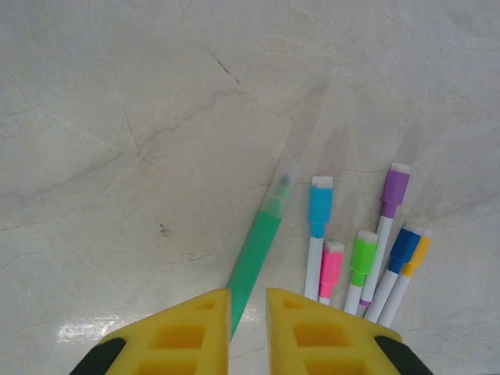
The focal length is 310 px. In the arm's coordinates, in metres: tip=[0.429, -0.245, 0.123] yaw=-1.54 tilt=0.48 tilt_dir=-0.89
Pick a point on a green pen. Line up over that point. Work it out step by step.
Green pen: at (258, 250)
Going straight down, the gripper lands at: (183, 223)
Gap right in the image ≈ 0.043 m
Gap up in the image ≈ -0.019 m
Image right, in the arm's axes = (cos(yaw), sin(yaw)) = (cos(-1.54), sin(-1.54)) = (0.031, -1.000)
Image up, in the arm's axes = (-sin(yaw), cos(yaw)) = (1.000, 0.031)
Move = gap right · image right + gap up · image up = 0.043 · (0.031, -1.000) + (-0.019) · (1.000, 0.031) = (-0.018, -0.044) m
Goal = tip + move = (0.429, -0.245) + (-0.018, -0.044) = (0.411, -0.289) m
Distance to move = √((-0.018)² + (-0.044)²) = 0.048 m
Lined up already (within 0.02 m)? 0.048 ≥ 0.02, so no
